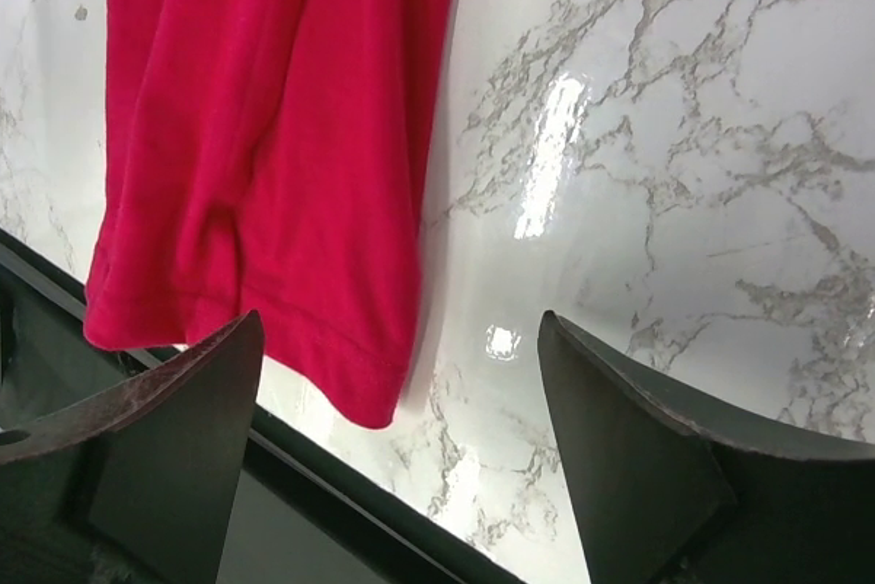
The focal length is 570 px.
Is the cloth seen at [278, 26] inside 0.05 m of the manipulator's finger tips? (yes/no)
no
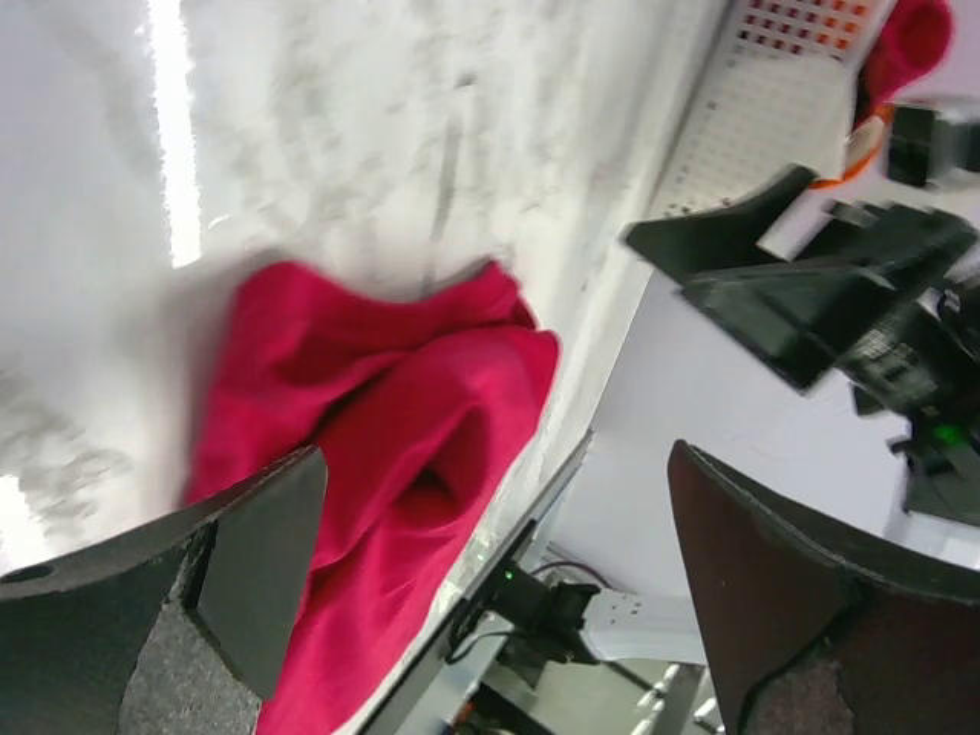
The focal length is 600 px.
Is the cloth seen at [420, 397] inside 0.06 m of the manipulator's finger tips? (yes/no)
yes
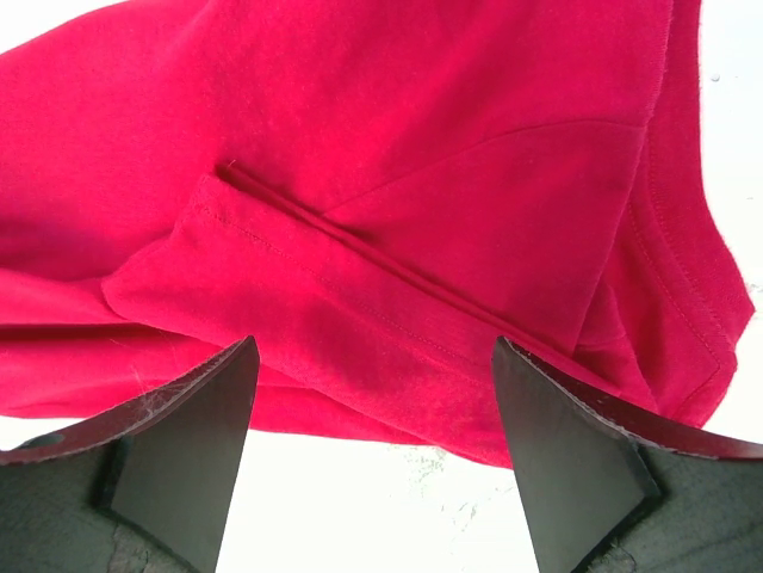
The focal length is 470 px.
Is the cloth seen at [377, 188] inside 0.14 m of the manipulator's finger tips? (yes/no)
yes
